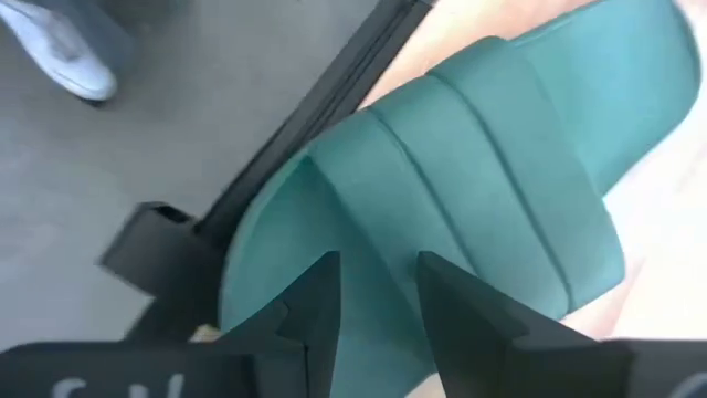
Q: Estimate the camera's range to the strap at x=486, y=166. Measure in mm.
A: 121 millimeters
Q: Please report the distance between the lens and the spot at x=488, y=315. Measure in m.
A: 0.07 meters
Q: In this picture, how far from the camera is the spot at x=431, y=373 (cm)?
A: 13 centimeters
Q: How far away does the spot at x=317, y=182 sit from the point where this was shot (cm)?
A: 13 centimeters
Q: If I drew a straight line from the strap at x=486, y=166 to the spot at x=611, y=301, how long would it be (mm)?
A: 162 millimeters
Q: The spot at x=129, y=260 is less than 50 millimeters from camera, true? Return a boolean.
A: false
